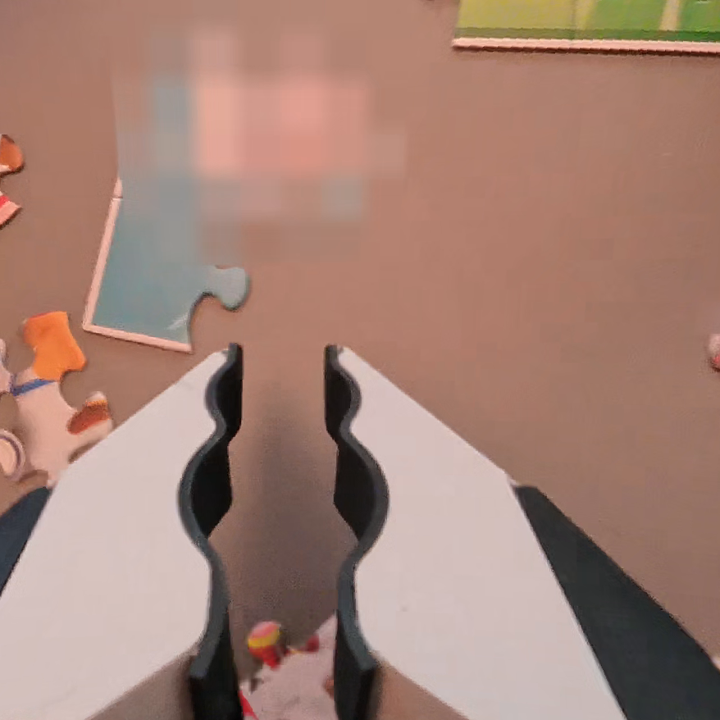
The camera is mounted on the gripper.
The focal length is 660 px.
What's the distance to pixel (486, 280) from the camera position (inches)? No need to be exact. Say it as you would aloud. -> Seven inches.
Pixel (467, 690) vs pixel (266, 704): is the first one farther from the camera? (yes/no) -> No.
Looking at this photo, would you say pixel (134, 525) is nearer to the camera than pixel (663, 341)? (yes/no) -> Yes.
